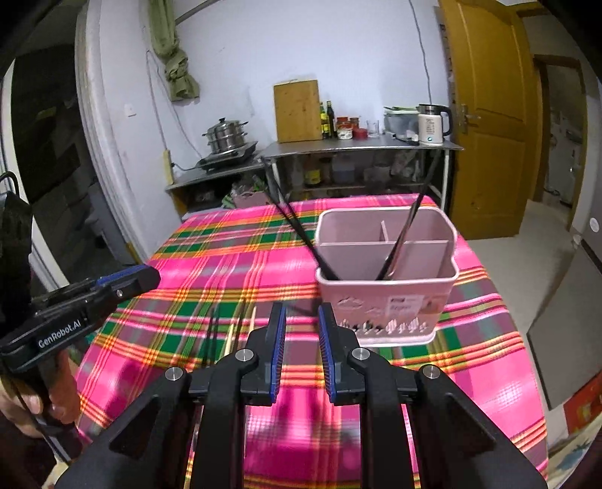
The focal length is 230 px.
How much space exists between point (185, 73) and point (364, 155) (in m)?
1.493

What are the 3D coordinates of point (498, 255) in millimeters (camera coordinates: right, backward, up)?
(1465, -1239, -17)

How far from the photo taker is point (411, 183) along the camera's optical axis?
1429 millimetres

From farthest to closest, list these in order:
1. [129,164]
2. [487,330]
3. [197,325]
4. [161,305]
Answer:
[129,164] → [161,305] → [197,325] → [487,330]

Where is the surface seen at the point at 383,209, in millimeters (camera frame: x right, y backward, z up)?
(101, -262, 52)

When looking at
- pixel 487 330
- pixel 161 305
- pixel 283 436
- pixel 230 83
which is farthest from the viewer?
pixel 230 83

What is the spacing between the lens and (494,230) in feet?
4.412

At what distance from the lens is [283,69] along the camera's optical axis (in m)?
1.229

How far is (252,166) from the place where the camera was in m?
1.201

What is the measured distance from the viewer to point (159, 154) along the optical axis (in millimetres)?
1207

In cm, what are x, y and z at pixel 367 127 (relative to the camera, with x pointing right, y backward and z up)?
(46.2, -135.8, 84.8)

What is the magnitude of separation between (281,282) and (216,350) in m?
0.158

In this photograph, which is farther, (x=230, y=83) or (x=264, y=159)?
(x=230, y=83)

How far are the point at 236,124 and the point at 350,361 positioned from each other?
1513mm

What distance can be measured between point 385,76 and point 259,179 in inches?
44.80

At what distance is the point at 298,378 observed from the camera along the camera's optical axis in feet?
0.813

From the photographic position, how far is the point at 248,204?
135.5cm

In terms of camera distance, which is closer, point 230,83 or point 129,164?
point 129,164

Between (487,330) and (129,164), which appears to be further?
(129,164)

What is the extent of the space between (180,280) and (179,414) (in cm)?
44.2

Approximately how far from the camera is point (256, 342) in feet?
0.290

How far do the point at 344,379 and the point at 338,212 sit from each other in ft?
0.744

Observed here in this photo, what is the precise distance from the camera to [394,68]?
111.4 centimetres
